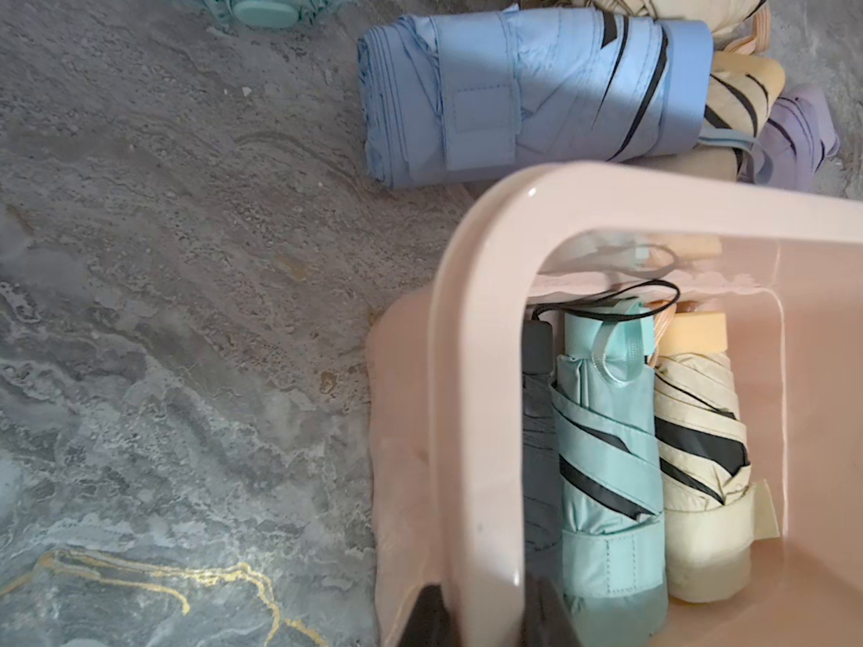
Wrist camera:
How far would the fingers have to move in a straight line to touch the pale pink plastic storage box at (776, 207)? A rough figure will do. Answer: Roughly 4 in.
